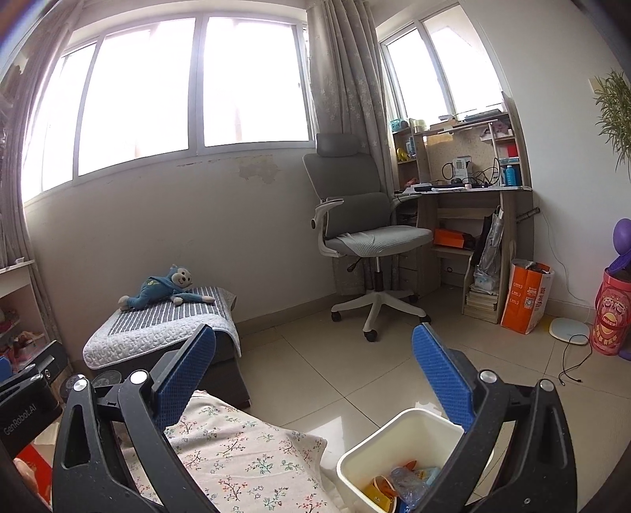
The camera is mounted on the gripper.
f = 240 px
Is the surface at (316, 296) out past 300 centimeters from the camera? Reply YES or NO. NO.
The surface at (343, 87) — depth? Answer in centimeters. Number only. 133.1
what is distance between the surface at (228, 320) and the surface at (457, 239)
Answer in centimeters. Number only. 136.0
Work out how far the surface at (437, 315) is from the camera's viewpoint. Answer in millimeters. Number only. 1250
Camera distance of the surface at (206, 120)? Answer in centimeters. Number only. 113.7
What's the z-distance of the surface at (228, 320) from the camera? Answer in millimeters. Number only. 802
